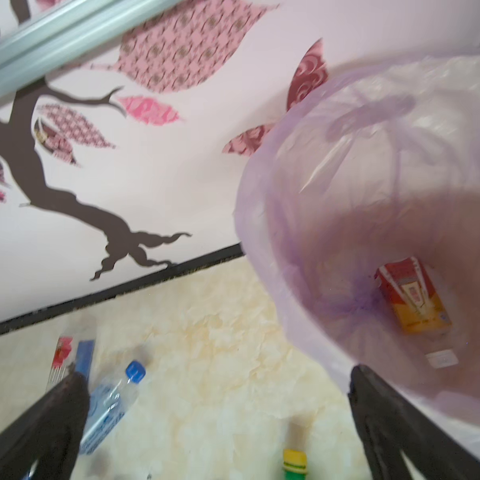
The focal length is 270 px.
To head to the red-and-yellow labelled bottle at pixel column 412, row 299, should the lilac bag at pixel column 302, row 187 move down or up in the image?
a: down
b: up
a
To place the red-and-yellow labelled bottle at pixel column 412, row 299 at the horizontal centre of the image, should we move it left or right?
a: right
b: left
b
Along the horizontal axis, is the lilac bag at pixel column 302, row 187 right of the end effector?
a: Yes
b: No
a
